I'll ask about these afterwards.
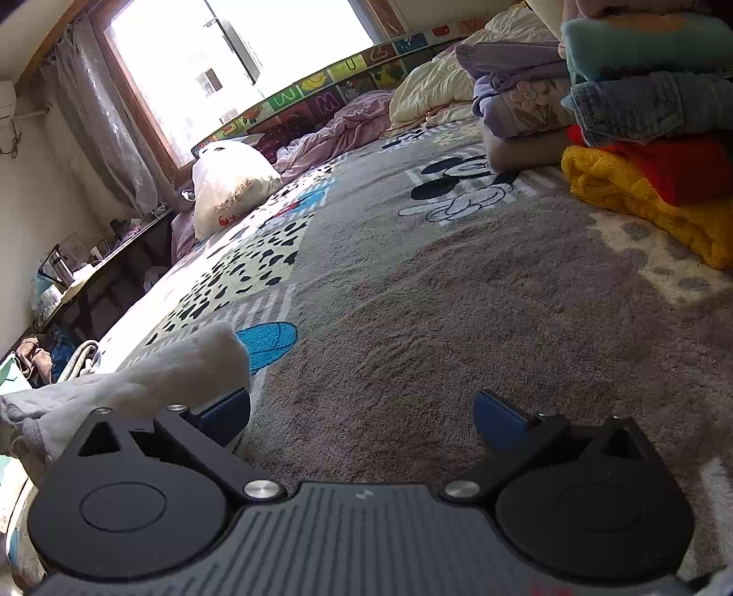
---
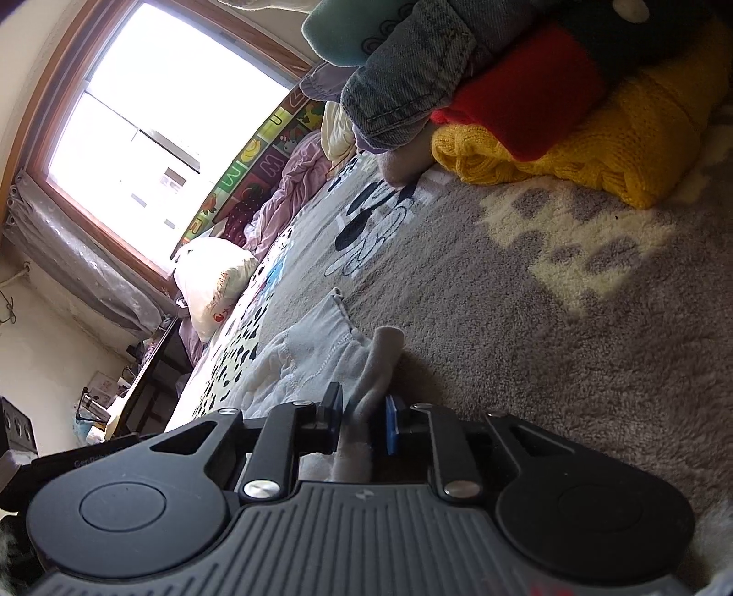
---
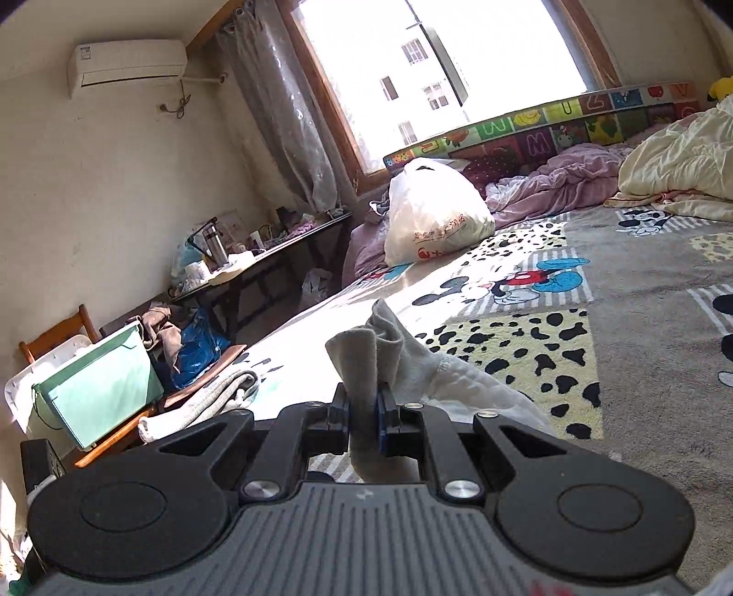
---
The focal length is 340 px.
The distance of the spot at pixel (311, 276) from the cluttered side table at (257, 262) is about 21.8 in.
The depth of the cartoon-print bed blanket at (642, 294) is 14.5 in.
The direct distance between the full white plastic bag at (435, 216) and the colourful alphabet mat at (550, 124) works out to 31.3 in.
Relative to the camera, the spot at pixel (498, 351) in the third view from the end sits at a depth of 6.5 in.
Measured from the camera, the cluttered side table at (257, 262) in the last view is 52.5 in away.
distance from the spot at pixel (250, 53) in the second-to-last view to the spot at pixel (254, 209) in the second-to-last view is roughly 34.1 in
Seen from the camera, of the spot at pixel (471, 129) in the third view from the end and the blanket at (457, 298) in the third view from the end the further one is the spot at pixel (471, 129) in the third view from the end.
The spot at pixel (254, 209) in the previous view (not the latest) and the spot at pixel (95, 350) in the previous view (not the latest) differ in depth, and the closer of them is the spot at pixel (254, 209) in the previous view (not the latest).
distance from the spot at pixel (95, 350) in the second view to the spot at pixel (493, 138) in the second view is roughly 101.8 in
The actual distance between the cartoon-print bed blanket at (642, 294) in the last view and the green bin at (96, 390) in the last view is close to 55.9 in.
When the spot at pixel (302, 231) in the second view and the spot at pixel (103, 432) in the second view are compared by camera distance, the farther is the spot at pixel (103, 432) in the second view.
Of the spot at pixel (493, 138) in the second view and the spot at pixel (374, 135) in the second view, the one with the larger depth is the spot at pixel (493, 138) in the second view.
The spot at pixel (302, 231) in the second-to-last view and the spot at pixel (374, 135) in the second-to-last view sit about 28.4 in from each other.
